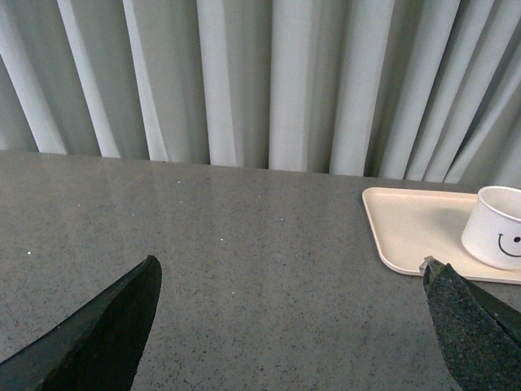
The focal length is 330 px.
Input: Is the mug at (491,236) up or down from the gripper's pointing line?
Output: Down
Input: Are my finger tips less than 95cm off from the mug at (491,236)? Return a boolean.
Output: True
